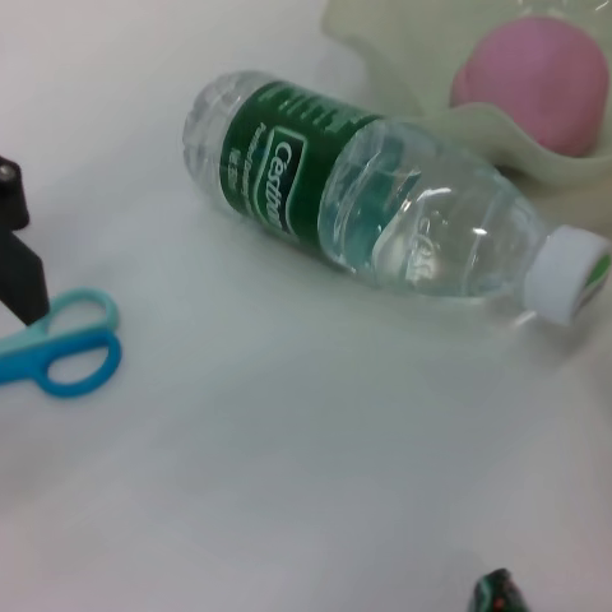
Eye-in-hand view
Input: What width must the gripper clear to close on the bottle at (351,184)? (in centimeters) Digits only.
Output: 5.8
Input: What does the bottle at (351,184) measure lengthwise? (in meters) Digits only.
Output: 0.178
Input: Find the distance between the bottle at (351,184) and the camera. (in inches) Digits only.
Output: 11.0
